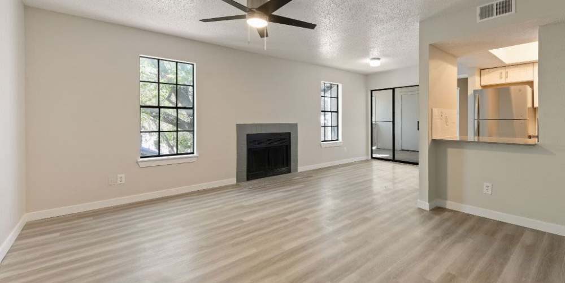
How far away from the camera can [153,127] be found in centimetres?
443

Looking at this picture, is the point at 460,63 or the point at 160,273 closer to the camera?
the point at 160,273

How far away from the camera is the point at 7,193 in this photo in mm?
2631

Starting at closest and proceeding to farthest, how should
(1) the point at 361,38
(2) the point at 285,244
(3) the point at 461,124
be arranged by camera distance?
1. (2) the point at 285,244
2. (1) the point at 361,38
3. (3) the point at 461,124

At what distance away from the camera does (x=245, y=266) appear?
2.24m

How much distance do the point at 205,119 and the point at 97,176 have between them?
1777 mm

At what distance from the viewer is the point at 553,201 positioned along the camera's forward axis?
9.53ft

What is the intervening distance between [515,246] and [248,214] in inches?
108

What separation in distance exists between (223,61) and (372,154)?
5267mm

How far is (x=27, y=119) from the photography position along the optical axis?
333 cm

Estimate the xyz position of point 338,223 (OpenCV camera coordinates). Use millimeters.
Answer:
(626, 925, 3182)

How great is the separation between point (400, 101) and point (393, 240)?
785 centimetres

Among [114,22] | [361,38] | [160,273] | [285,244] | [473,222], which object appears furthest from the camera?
[361,38]

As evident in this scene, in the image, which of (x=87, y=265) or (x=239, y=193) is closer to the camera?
(x=87, y=265)

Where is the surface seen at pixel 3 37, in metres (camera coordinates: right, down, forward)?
(-2.44, -0.91, 2.48)

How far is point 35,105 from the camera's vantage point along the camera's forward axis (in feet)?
11.0

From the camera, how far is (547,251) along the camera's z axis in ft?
8.20

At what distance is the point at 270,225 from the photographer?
3139mm

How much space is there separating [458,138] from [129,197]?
4633 mm

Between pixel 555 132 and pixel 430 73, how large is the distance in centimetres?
140

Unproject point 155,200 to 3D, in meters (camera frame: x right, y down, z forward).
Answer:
(-1.88, 0.87, 4.16)

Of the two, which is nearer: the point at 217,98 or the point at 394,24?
the point at 394,24

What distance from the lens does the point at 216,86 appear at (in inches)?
196
